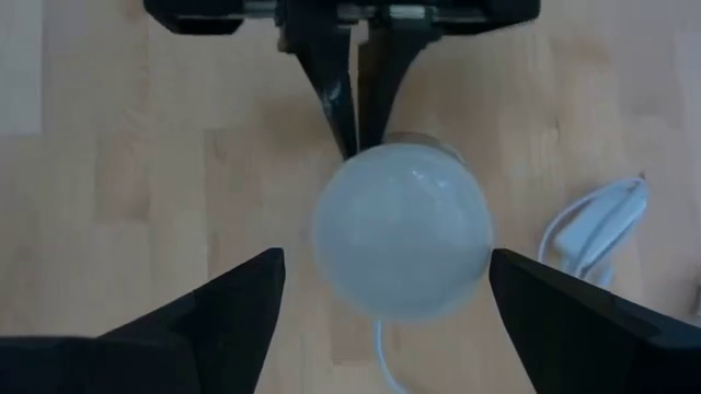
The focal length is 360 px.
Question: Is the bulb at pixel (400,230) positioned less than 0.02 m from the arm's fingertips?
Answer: yes

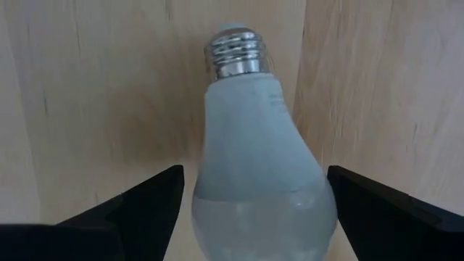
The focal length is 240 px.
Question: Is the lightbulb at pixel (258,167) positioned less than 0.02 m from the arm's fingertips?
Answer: no

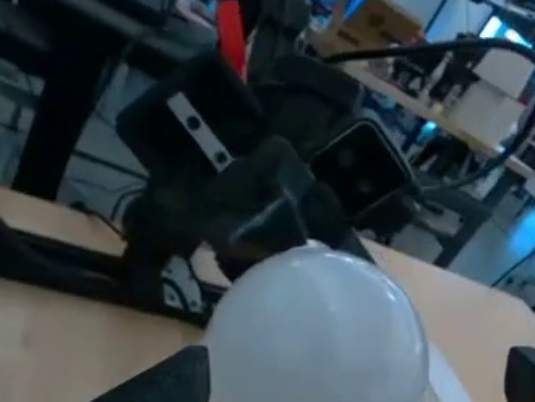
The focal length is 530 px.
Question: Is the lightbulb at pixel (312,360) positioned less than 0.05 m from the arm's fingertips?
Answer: yes

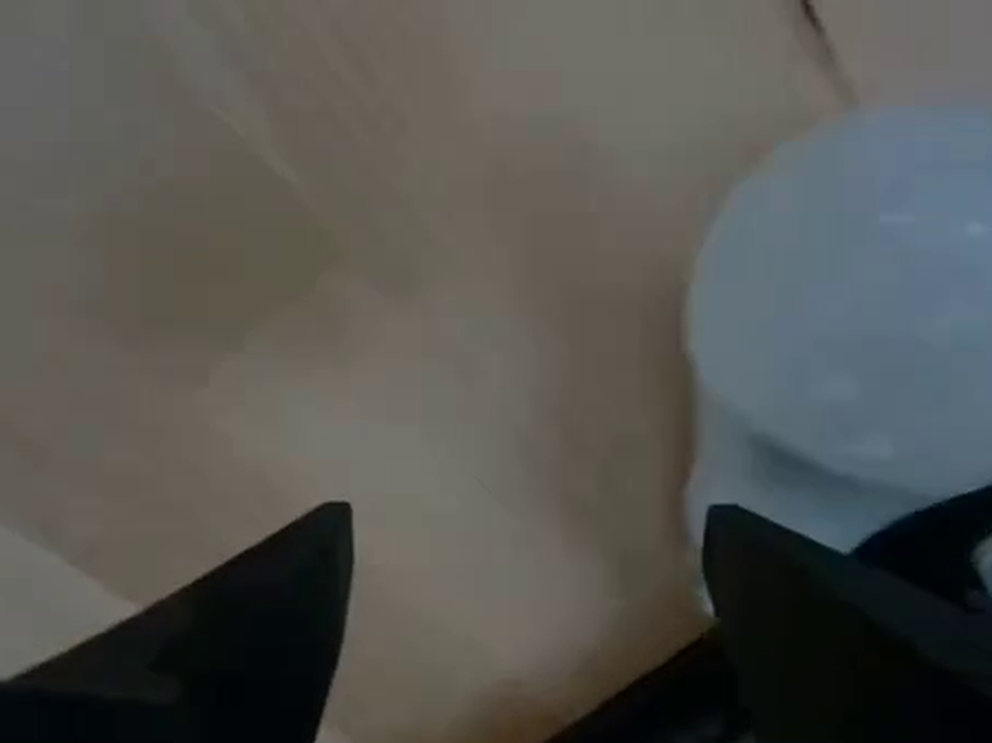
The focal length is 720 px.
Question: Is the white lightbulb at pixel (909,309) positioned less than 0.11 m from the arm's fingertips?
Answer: yes

